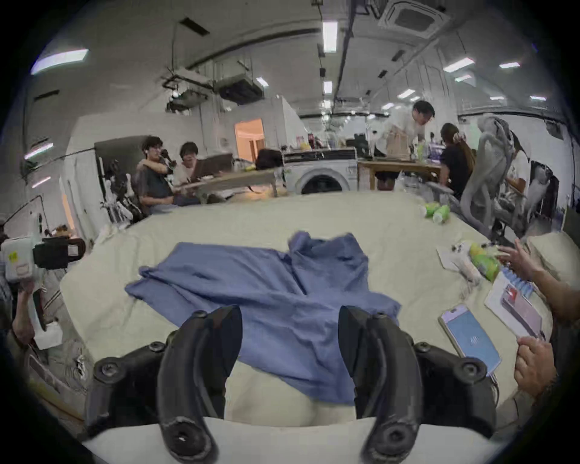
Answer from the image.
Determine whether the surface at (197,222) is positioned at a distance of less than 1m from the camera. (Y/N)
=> Y
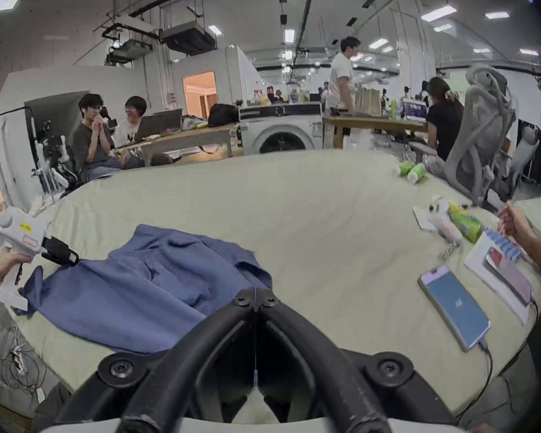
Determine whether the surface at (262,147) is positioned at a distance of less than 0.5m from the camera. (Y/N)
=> N
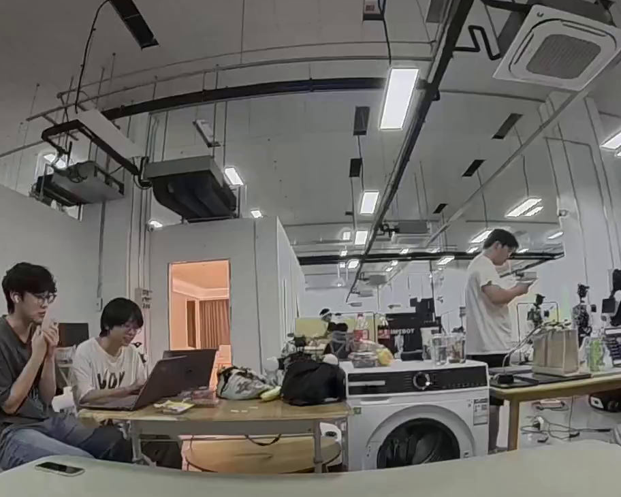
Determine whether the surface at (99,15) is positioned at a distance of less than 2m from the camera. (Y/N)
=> N
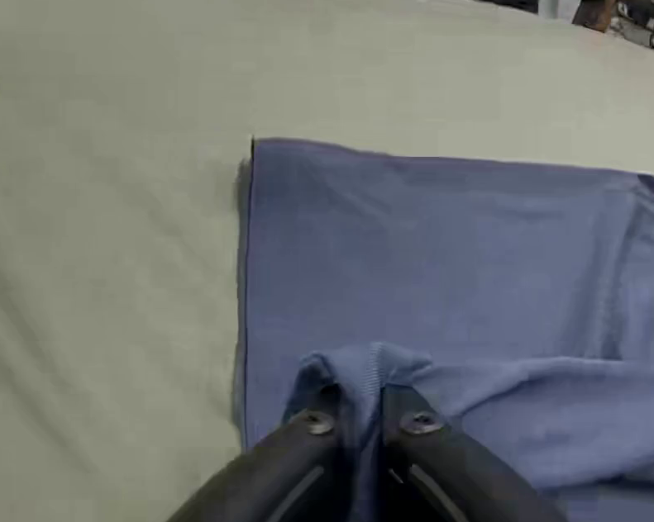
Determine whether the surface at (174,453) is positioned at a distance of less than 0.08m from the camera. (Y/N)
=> N
